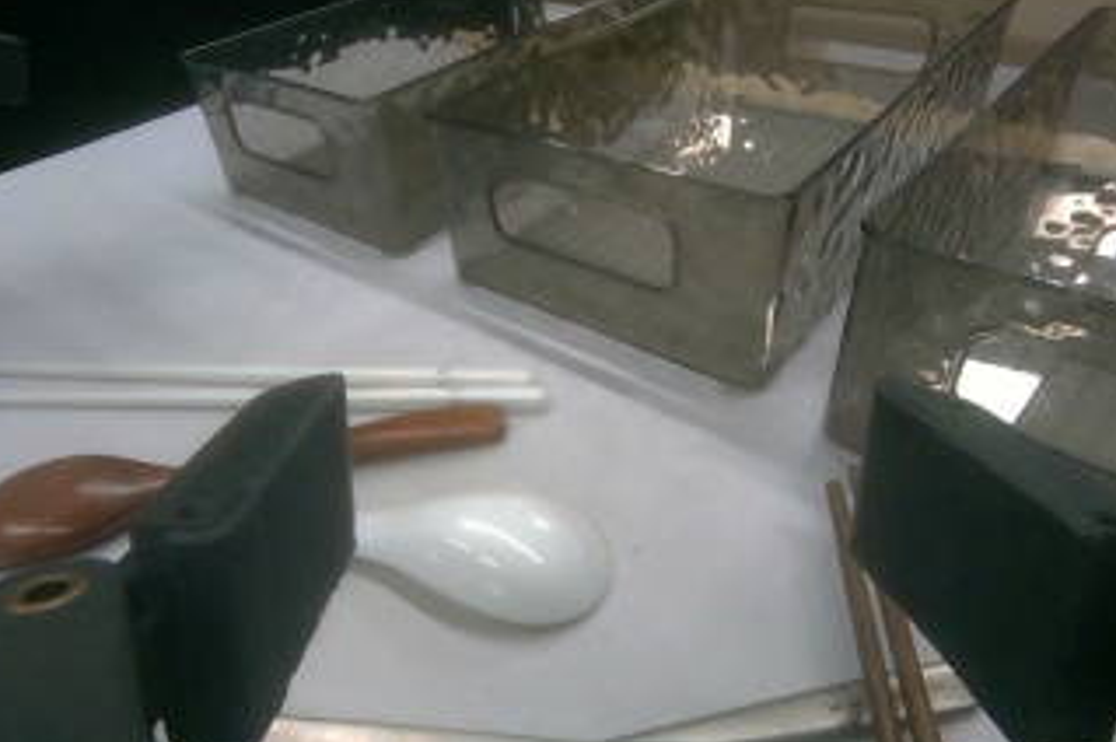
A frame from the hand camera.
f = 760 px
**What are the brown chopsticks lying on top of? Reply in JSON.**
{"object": "brown chopsticks", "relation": "on top of", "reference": "silver metal utensil"}

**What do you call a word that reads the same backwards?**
A palindrome

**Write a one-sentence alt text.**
A gripper hovers over assorted utensils on a white surface, with clear tinted containers behind them.

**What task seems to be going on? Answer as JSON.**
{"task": "sorting utensils into bins"}

**how long the white ceramic spoon at (495, 558) in real life**
0.070 m.

